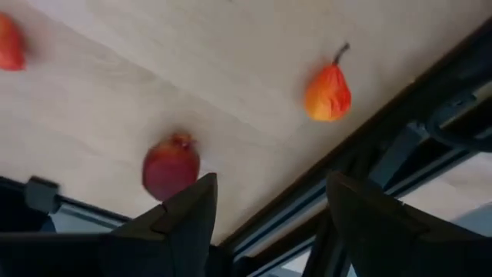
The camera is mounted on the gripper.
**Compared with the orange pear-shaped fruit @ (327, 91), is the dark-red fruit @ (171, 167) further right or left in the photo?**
left

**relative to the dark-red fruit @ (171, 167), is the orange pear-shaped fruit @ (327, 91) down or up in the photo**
up

